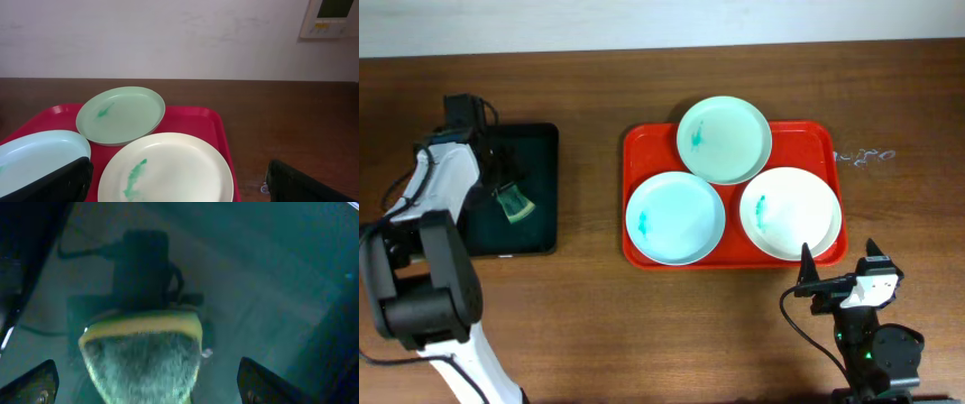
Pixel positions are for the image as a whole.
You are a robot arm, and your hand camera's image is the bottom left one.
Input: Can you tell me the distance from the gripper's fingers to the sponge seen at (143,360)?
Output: The gap is 0.2 inches.
